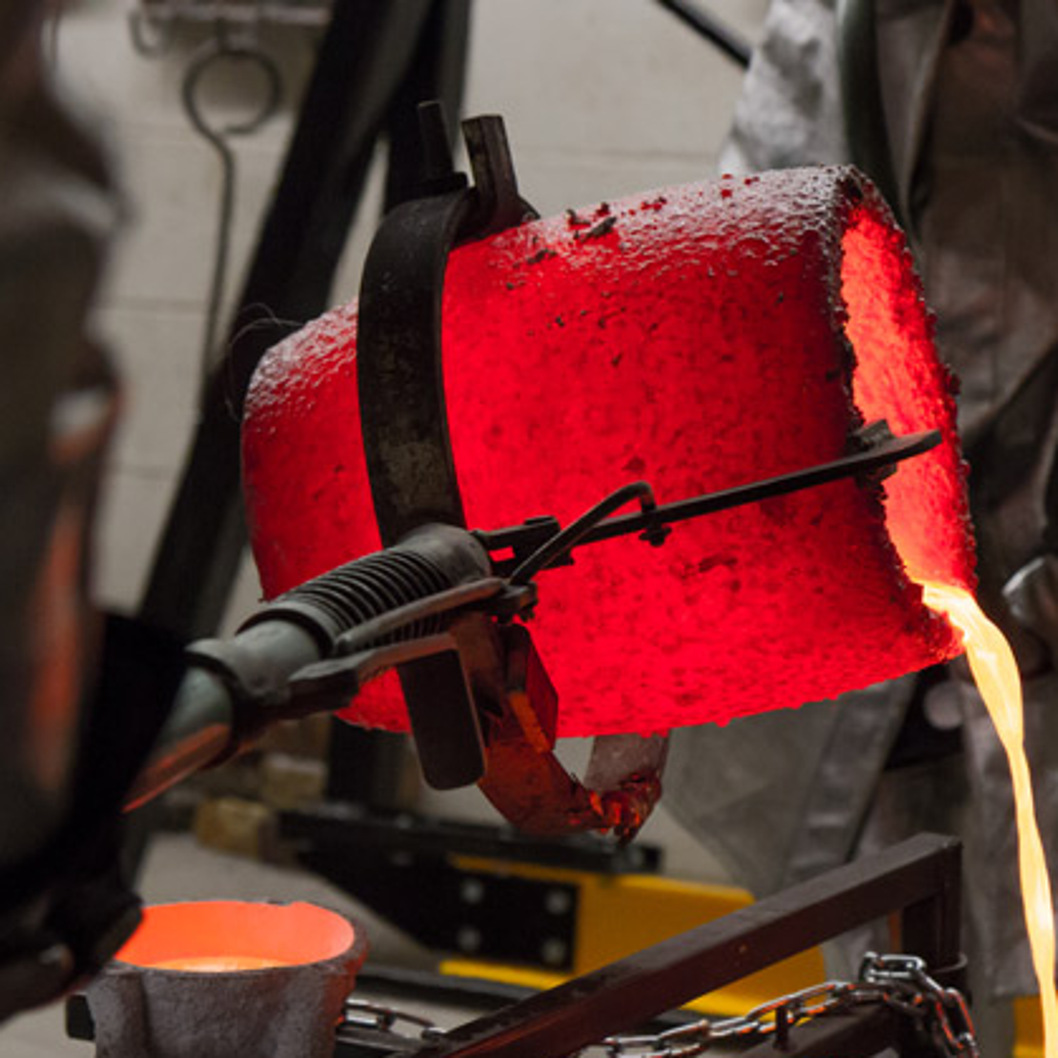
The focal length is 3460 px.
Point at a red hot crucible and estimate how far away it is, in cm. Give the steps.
Position in the image: (683, 417)
Edge pixels: (248, 433), (955, 453)
Size in the image = √((955 − 248)² + (453 − 433)²) = 707 px
Actual size ≈ 35.1 cm
Depth = focal length × actual size ÷ size in the image = 3460 × 35.1 ÷ 707 = 171.8 cm
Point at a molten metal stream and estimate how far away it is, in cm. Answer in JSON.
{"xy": [1028, 842], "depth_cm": 217.6}
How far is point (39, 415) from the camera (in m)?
1.231
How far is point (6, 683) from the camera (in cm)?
124.3
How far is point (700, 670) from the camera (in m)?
1.728
